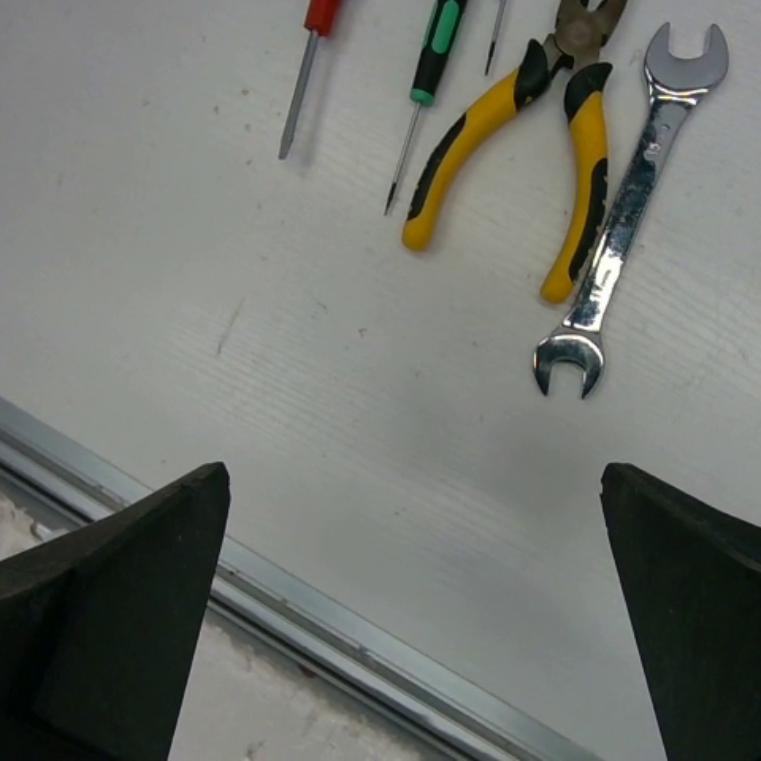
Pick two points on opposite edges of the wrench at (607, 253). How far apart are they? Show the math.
Actual size ≈ 13.0 cm
Opposite edges: (562, 363), (687, 60)
Size in pixels = sqrt((687 - 562)^2 + (363 - 60)^2) = 328 px
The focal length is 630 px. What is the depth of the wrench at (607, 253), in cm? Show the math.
Depth = focal length * actual size / size in pixels = 630 * 13.0 / 328 = 25.0 cm
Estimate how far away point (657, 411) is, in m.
0.254
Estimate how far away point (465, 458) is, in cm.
26.9
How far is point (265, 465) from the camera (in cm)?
28.6
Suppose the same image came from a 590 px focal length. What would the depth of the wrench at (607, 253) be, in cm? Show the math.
Depth = focal length * actual size / size in pixels = 590 * 13.0 / 328 = 23.4 cm
